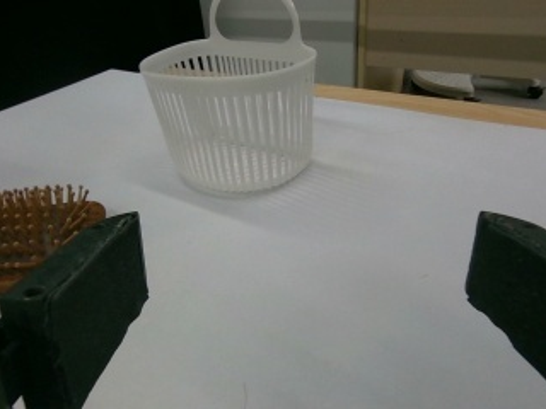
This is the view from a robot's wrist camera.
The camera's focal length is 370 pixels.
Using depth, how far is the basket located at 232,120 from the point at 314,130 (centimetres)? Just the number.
14.3

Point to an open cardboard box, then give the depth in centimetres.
No open cardboard box visible.

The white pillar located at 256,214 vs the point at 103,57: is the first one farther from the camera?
White pillar not found.

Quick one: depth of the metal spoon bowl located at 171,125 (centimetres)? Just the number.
No metal spoon bowl in this image.

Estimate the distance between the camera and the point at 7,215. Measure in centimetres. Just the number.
24.5

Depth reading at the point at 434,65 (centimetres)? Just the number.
131.7

